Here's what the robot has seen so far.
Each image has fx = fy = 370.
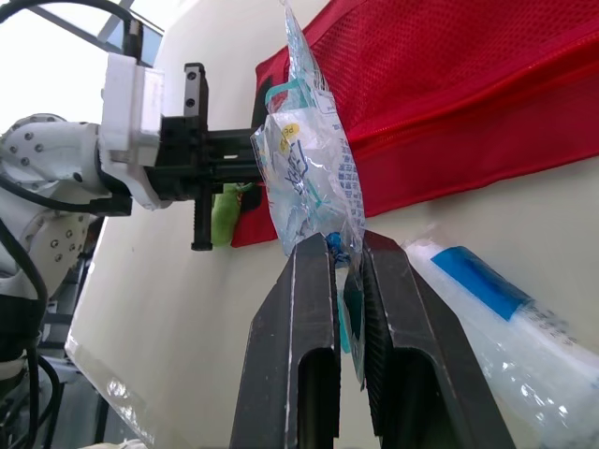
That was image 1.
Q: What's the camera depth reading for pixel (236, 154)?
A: around 24.4 centimetres
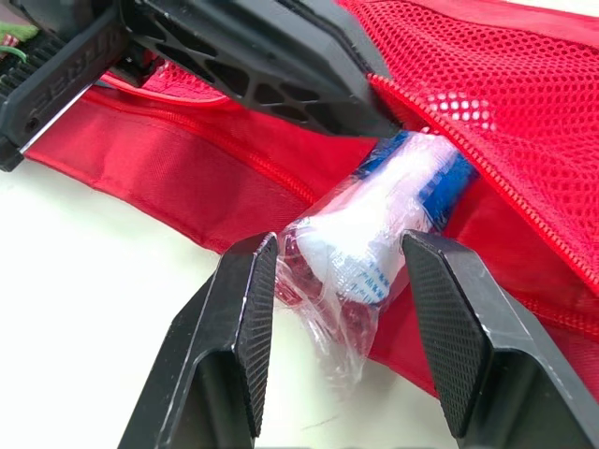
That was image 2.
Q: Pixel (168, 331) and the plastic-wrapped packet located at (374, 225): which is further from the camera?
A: the plastic-wrapped packet located at (374, 225)
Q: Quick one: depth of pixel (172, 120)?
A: around 17.4 centimetres
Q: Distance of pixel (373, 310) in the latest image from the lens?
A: around 10.4 centimetres
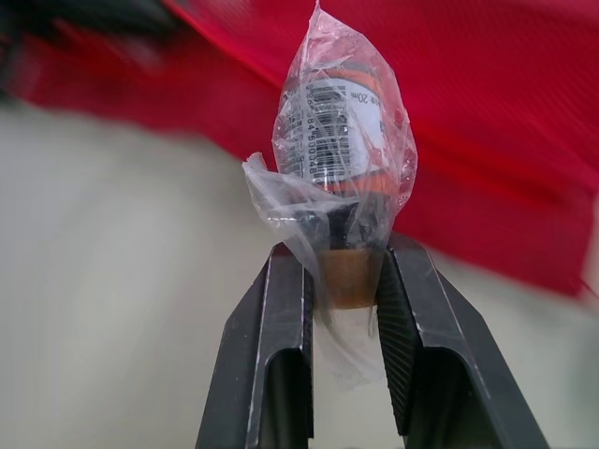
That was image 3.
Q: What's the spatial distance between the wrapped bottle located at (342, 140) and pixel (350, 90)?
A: around 1.6 centimetres
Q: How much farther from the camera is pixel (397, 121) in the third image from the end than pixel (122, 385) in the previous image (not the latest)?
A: 5.1 centimetres
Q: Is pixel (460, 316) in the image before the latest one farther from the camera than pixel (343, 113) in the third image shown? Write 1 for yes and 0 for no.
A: 0
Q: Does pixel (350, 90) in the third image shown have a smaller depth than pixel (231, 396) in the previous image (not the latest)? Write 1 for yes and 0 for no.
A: 0
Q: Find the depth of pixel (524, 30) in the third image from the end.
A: around 14.4 centimetres
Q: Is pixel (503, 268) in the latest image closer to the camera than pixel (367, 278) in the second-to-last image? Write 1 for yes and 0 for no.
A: 0
